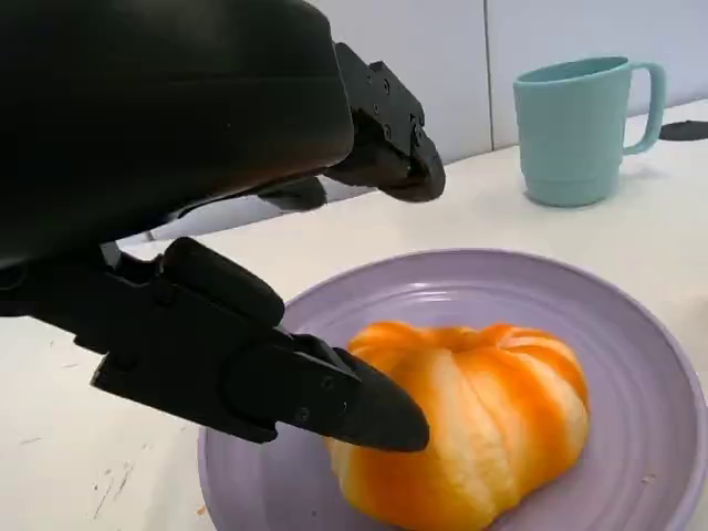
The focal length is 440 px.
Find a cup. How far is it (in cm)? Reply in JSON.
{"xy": [571, 104], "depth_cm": 28.9}
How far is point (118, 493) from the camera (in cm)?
20.3
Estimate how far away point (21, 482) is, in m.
0.222
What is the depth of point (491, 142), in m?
0.473
